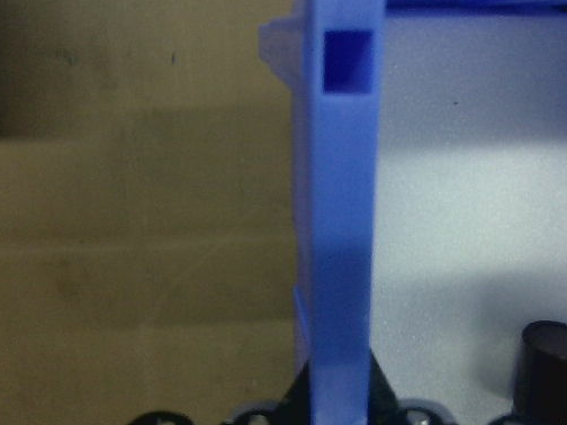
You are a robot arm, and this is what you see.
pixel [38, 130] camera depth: 31.1 centimeters.
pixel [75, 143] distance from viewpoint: 31.5 centimeters.
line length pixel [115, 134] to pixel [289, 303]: 15.8 centimeters.
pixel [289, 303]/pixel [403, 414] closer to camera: Pixel [403, 414].
